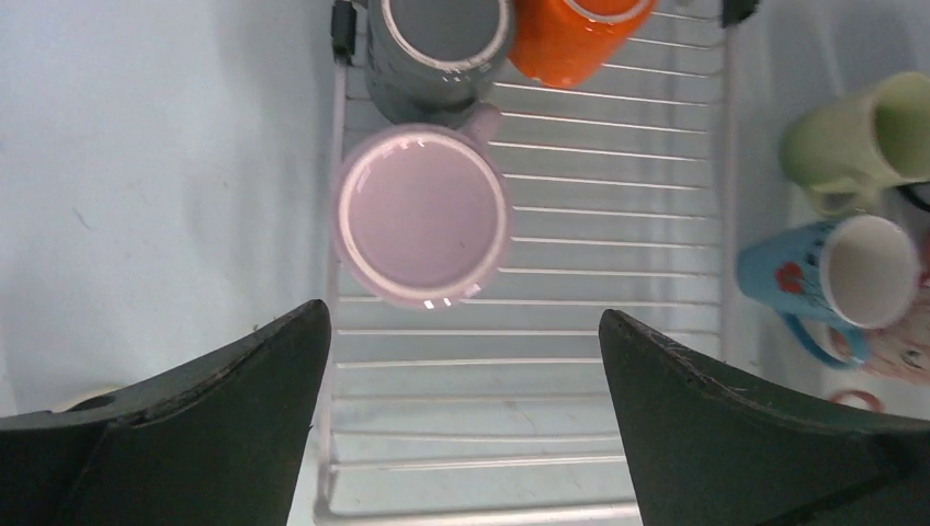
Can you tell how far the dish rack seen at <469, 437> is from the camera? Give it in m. 0.387 m
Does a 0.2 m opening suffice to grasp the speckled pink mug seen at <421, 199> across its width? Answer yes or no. Yes
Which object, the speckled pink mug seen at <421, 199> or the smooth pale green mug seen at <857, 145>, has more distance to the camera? The smooth pale green mug
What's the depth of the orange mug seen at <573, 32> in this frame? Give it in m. 0.288 m
